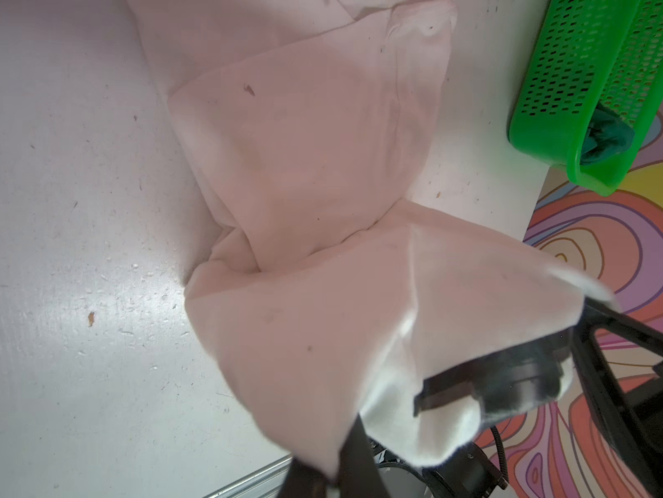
Give me the range from the camera to the dark green t-shirt at x=610, y=137.
1: 6.6 inches 2: 1.5 inches 3: 13.6 inches 4: 3.2 inches
3
Give me the range from the camera to the spot at x=39, y=252.
1: 6.2 inches 2: 3.9 inches
1
Give me the range from the camera to the spot at x=180, y=228.
1: 7.7 inches 2: 11.0 inches 3: 5.4 inches
1
Give me the range from the camera to the spot at x=525, y=431.
1: 24.6 inches 2: 11.4 inches 3: 5.3 inches
1
